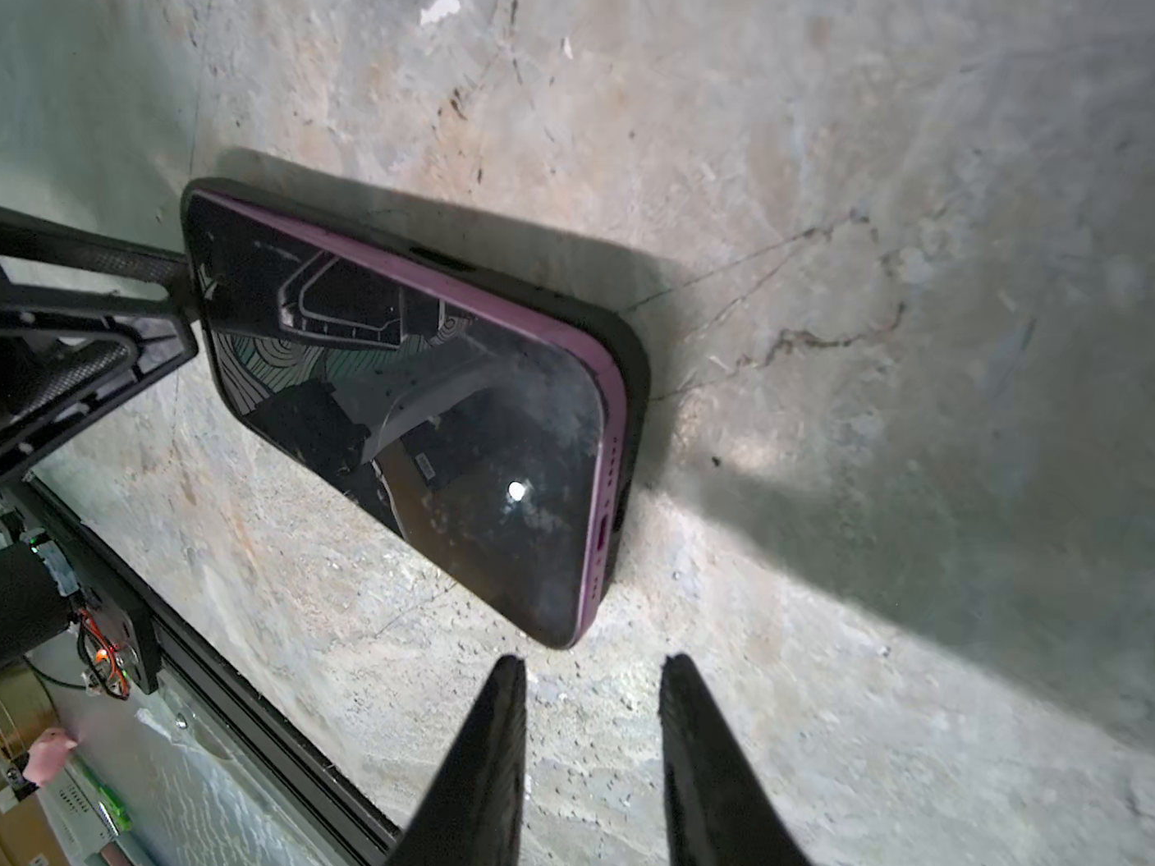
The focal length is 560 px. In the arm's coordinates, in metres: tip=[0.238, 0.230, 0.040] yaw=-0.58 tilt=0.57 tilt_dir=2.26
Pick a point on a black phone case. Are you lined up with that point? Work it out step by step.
Black phone case: at (631, 362)
Spot straight below the gripper: (665, 569)
Gap right in the picture ≈ -0.006 m
Gap up in the picture ≈ 0.045 m
Picture right, in the arm's axes = (cos(yaw), sin(yaw)) = (cos(-0.58), sin(-0.58)) = (0.836, -0.548)
Picture up, in the arm's axes = (-sin(yaw), cos(yaw)) = (0.548, 0.836)
Move = gap right * picture right + gap up * picture up = -0.006 * (0.836, -0.548) + 0.045 * (0.548, 0.836) = (0.020, 0.041) m
Target = tip + move = (0.238, 0.230) + (0.020, 0.041) = (0.258, 0.271) m
Length of the move = sqrt(0.020^2 + 0.041^2) = 0.046 m
Lined up (within 0.02 m)? 0.046 >= 0.02, so no
